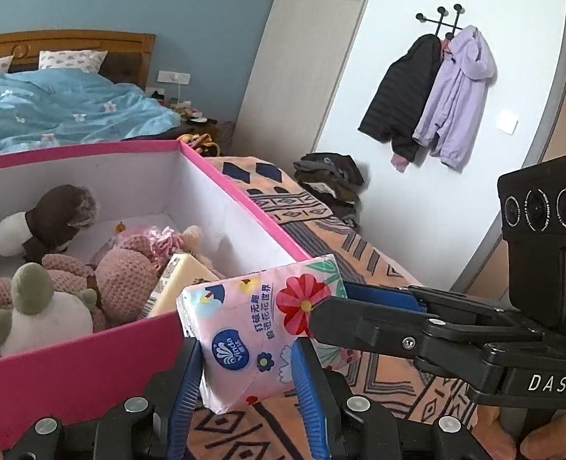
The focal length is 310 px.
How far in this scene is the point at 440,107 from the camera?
1193 millimetres

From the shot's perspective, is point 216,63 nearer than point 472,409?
No

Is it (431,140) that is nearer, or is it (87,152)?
(87,152)

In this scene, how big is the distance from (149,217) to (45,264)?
0.176 m

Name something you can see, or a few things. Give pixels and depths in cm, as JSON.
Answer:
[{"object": "blue duvet", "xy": [11, 124], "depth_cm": 74.0}, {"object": "pink box", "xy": [46, 381], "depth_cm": 10.3}, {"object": "pink flowered tissue pack", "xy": [248, 340], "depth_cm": 11.3}]

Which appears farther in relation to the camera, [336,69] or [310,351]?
[336,69]

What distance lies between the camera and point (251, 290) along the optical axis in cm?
12.0

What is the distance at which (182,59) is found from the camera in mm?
1877

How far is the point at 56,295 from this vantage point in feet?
0.487

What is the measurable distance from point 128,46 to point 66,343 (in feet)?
6.862

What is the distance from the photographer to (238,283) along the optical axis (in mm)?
119

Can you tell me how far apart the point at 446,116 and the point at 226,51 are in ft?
5.333

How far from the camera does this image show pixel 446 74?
1161 millimetres

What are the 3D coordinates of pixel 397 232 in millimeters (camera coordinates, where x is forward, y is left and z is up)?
(1569, -604, 0)

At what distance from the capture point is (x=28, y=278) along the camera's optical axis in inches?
4.81

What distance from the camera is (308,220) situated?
0.517 metres

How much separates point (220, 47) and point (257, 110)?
22.52 inches

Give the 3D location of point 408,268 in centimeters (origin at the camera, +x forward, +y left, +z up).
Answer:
(153.3, -66.4, -18.5)
